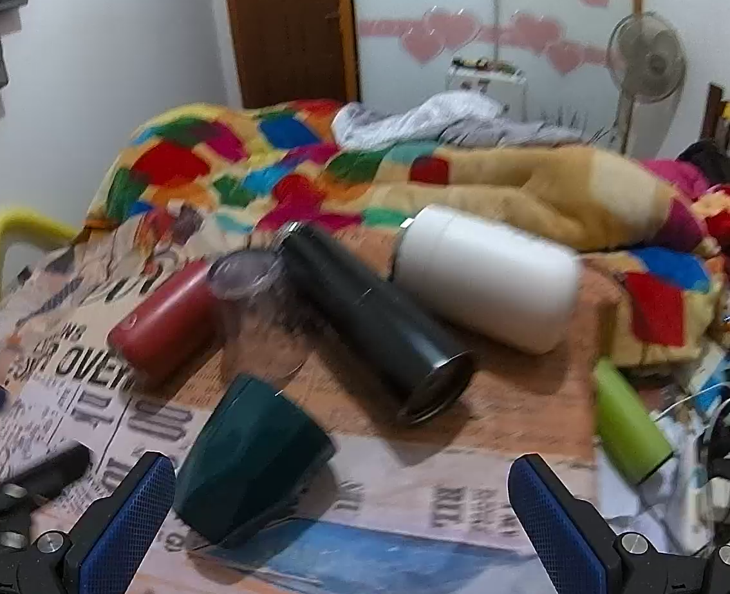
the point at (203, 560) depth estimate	186 mm.
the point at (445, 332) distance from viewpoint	241 mm.
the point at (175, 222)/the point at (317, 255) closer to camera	The point at (317, 255).
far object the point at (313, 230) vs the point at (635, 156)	The point at (635, 156).
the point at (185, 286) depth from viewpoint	296 mm.
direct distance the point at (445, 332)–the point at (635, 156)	2169 mm.
